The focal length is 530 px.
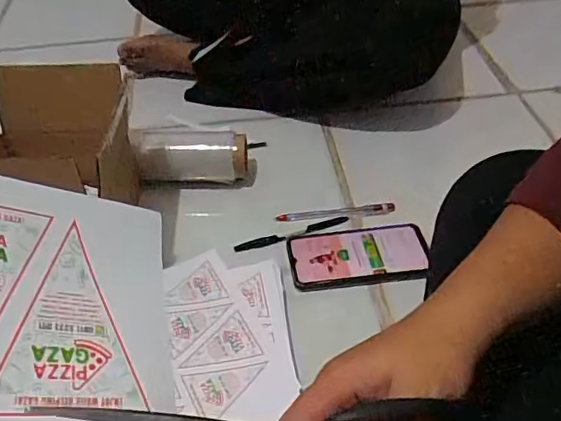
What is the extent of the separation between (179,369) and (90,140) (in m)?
0.33

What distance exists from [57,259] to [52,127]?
0.50 m

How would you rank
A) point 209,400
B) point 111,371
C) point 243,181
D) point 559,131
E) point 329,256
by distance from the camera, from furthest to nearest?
point 559,131
point 243,181
point 329,256
point 209,400
point 111,371

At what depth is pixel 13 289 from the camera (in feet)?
0.64

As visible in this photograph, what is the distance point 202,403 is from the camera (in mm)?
501

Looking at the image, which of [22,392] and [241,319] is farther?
[241,319]

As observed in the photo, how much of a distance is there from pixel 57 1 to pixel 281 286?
45.52 inches

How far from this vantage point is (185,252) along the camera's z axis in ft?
2.16

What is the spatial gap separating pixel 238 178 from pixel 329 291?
21.2 cm

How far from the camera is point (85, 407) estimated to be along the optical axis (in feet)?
0.61

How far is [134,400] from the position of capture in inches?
7.78

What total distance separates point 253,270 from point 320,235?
98mm

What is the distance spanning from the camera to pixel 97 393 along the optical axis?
19.2 centimetres

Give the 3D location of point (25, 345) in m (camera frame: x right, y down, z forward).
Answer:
(-0.094, 0.050, 0.186)

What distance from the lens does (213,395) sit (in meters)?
0.51

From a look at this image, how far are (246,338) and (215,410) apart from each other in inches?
3.19

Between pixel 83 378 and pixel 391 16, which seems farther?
pixel 391 16

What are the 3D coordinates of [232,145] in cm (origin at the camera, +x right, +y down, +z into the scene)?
(-6.5, -8.7, 70.5)

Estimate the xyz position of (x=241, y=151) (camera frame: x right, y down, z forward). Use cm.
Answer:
(-5.4, -7.8, 70.8)

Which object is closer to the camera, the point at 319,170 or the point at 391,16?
the point at 319,170

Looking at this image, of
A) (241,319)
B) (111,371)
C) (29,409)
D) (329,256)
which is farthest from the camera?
(329,256)

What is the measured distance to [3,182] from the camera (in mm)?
214

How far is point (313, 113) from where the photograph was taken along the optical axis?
105.9 cm
